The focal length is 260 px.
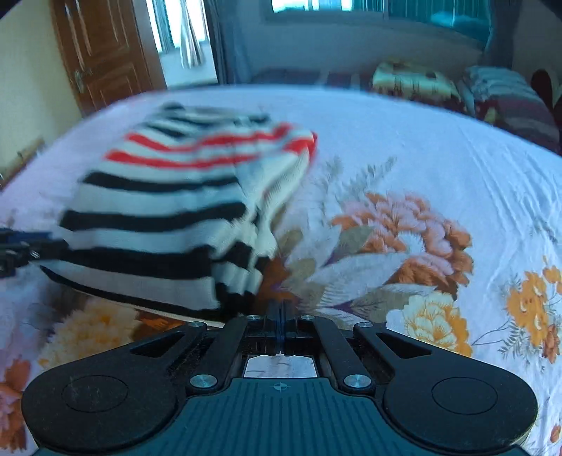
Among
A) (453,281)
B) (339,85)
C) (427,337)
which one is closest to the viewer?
(427,337)

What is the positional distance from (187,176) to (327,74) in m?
1.709

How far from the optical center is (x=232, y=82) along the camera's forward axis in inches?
63.62

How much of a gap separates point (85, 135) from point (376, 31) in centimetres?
175.3

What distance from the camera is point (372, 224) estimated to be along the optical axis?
20.2 cm

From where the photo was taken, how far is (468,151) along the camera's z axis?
0.280 metres

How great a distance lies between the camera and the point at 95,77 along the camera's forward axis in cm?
133.5

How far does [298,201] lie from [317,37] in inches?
70.45

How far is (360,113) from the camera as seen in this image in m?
0.359

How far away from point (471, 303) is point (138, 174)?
0.278m

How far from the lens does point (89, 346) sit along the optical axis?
14.6 cm

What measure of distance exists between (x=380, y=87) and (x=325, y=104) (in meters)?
0.897

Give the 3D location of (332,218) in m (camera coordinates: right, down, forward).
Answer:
(0.041, -0.021, 0.210)

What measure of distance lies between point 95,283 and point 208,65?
3723 millimetres

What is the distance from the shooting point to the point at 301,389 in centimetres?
5.6

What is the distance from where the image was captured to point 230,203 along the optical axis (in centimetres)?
15.5

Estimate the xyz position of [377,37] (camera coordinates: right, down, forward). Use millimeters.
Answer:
(636, -1363, 1236)

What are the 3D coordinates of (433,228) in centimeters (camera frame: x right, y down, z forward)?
(12.8, -1.2, 19.4)

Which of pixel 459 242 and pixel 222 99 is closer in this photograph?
pixel 459 242

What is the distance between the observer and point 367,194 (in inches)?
9.02

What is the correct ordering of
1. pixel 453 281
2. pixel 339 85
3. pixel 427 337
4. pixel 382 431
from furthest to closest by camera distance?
pixel 339 85 → pixel 453 281 → pixel 427 337 → pixel 382 431

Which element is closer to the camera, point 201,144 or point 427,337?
point 427,337

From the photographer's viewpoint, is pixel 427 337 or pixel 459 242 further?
pixel 459 242
